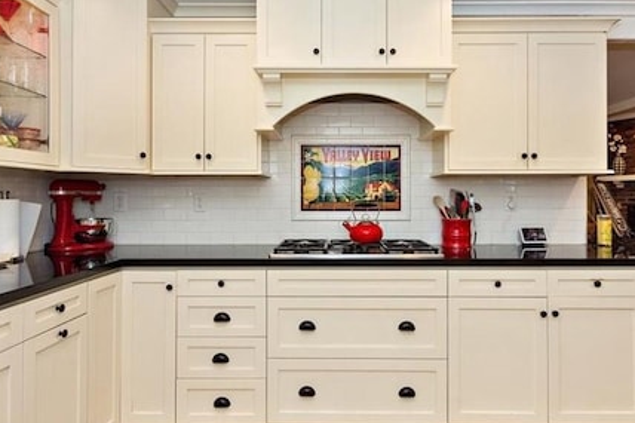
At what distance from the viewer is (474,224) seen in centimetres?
306

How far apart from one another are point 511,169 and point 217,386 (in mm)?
1949

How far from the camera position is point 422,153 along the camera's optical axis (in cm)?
308

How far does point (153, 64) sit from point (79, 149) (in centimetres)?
65

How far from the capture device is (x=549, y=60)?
2.70m

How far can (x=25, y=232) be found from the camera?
254 cm

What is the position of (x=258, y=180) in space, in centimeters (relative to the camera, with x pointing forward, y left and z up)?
(311, 37, 20)

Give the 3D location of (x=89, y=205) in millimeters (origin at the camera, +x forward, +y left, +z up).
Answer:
(3105, 1419, 40)

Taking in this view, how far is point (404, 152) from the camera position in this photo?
3079mm

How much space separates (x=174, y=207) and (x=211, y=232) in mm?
284

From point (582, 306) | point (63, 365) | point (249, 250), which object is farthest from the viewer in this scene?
point (249, 250)

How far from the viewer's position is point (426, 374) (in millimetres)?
2413

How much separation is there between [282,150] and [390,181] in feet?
2.35

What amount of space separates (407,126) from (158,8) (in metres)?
1.65

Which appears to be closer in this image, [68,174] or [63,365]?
[63,365]

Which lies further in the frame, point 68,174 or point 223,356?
point 68,174

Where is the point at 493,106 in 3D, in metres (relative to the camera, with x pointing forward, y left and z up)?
(2.72, -1.00, 0.60)

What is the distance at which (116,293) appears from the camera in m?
2.40

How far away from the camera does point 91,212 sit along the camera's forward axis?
312cm

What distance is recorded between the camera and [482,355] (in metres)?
2.40

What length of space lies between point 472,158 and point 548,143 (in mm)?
436

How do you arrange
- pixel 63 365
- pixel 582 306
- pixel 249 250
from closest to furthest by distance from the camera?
pixel 63 365
pixel 582 306
pixel 249 250

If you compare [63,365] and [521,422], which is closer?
[63,365]
